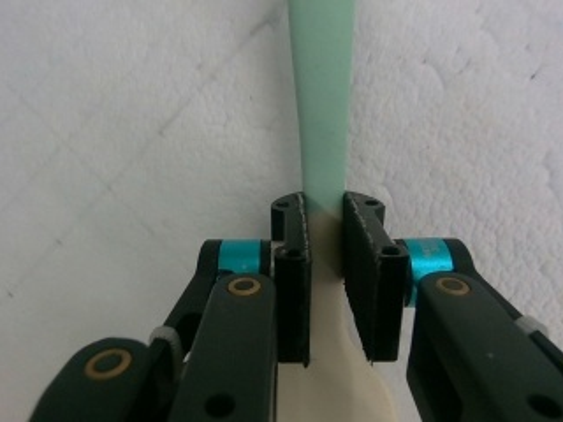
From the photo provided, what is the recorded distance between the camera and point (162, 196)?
0.121 metres

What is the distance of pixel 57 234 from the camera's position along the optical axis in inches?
4.85

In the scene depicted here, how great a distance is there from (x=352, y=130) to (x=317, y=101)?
0.075 ft

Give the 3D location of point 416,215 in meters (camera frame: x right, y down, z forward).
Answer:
(0.041, 0.001, 0.116)

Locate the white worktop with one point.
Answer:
(71, 132)

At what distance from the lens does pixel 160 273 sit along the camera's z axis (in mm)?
121

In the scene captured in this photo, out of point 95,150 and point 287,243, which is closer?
point 287,243

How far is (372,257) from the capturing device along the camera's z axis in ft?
0.250

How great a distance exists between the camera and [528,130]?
11.3 cm

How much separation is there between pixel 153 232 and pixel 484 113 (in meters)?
0.108

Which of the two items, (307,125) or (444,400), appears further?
(307,125)

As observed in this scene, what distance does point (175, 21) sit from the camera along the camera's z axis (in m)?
0.120

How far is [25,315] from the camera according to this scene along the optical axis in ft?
0.408

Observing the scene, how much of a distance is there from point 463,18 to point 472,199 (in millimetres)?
55

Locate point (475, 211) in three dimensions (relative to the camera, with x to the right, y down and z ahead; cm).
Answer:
(5.9, 0.0, 11.4)

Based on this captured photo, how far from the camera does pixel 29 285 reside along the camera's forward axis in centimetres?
12.4

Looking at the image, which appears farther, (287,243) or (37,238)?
(37,238)
